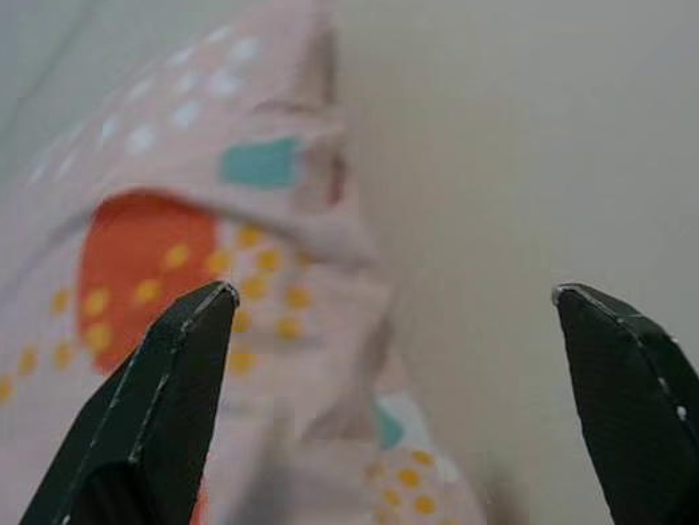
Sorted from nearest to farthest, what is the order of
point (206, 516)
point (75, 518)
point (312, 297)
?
point (75, 518) → point (206, 516) → point (312, 297)

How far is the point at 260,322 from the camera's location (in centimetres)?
19.4

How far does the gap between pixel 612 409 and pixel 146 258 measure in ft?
0.555

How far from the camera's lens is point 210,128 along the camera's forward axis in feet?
0.760

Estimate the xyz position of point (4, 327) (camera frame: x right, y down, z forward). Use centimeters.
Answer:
(-13.7, 2.6, 21.9)

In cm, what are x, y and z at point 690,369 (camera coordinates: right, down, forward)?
(4.9, 1.5, 7.7)

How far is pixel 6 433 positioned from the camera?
205 mm

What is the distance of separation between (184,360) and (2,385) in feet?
0.552

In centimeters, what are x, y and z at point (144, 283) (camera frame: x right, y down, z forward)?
(-7.5, 0.8, 20.1)

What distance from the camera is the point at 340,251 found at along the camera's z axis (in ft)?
0.721

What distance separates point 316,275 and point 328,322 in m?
0.020

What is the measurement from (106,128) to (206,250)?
0.308ft

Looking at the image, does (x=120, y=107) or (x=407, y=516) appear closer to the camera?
(x=407, y=516)

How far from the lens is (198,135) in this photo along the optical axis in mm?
230

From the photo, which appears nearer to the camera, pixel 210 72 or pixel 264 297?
pixel 264 297

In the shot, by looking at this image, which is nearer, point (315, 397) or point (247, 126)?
point (315, 397)

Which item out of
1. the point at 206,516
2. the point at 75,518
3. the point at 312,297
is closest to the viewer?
the point at 75,518

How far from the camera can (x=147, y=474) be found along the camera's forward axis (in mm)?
70

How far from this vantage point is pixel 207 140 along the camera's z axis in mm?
227

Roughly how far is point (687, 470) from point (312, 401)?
0.128 meters

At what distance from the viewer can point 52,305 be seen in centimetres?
20.8

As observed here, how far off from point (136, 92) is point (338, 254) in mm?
131

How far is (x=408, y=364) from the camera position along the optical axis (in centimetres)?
26.5
